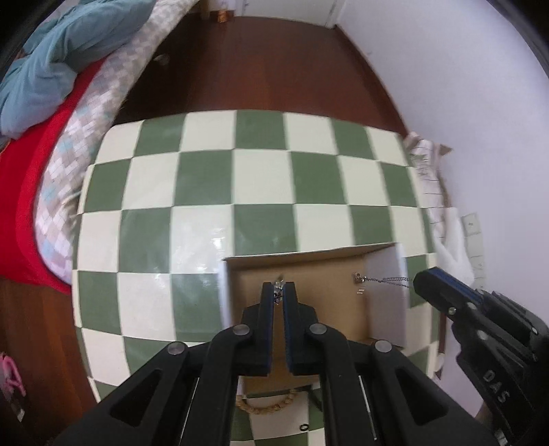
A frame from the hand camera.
Which one is closer up, the surface at 173,118 or the surface at 377,323? Answer: The surface at 377,323.
distance from the surface at 393,164 to the surface at 320,84? Roughly is fine. Answer: Approximately 980 mm.
How much is the distance from the surface at 173,118 to the surface at 279,130? Roughly is fine. Answer: Approximately 167 mm.
How far off is the surface at 279,130 from whoever took this picture? Roughly is fine. Answer: Approximately 285 mm.
